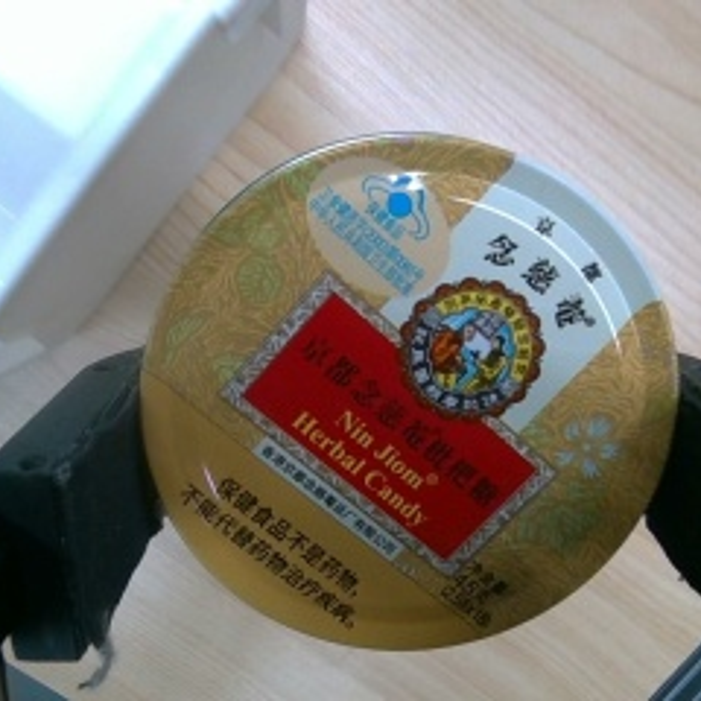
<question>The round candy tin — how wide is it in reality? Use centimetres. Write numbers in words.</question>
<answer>seven centimetres</answer>
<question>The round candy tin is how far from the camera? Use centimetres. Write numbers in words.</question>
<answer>eight centimetres</answer>
